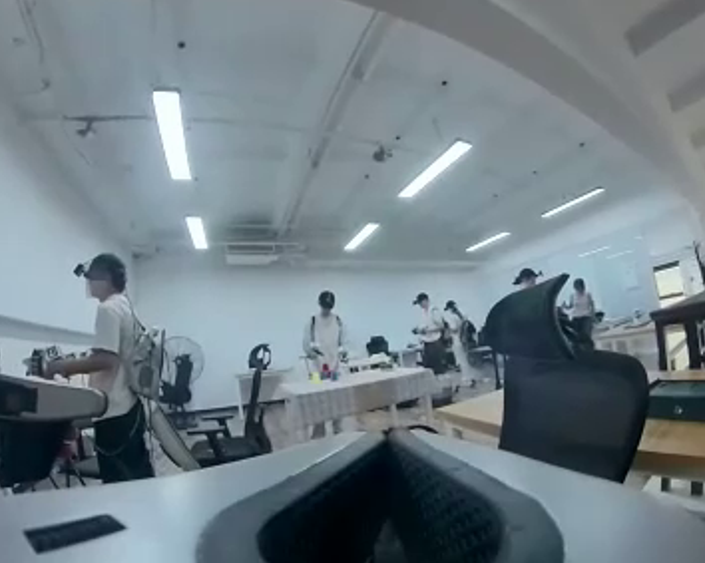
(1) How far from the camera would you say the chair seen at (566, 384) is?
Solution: Around 52 cm
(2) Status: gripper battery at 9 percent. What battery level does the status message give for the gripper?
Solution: 9 percent
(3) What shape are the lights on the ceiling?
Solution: They are long, thin rectangles.
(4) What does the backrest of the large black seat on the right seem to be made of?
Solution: It seems to be made of black mesh.
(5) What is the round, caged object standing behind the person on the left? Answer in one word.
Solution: Fan
